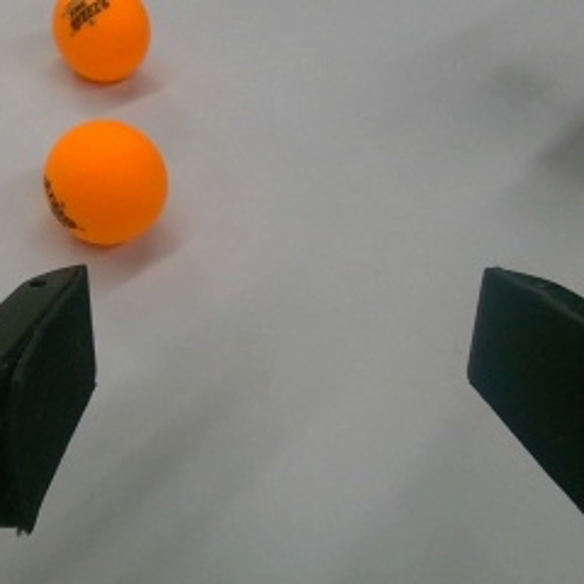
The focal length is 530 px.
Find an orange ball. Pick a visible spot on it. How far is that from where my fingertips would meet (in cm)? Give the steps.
Where the fingertips would meet: pixel (276, 301), depth ≈ 11.2 cm
Orange ball: pixel (100, 27), depth ≈ 20.4 cm
Forward = object depth − fingertip depth = 20.4 − 11.2 = 9.2 cm
Right of the fingertips ≈ -5.9 cm
Down from the fingertips ≈ -10.4 cm
Distance = √(forward² + right² + down²) = √(9.2² + (-5.9)² + (-10.4)²) = 15.1 cm
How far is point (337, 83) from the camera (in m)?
0.269
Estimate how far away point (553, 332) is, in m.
0.080
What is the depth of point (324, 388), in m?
0.174
